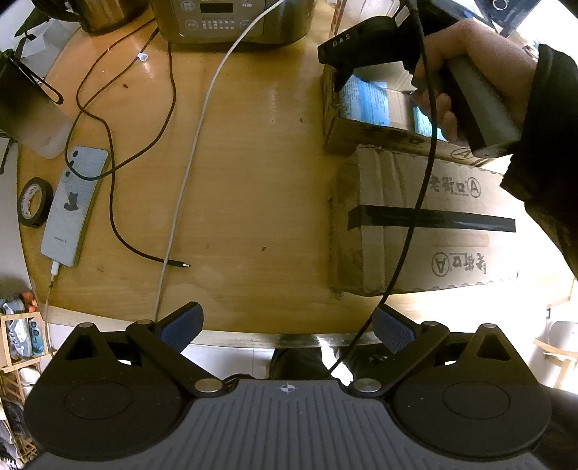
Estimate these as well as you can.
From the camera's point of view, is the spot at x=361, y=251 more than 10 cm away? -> Yes
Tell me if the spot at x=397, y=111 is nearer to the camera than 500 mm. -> Yes
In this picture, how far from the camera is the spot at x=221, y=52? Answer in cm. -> 32.2 cm
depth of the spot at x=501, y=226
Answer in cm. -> 23.5 cm
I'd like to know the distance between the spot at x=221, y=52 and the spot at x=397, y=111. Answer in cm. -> 27.5 cm
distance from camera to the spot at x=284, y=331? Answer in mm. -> 284 mm
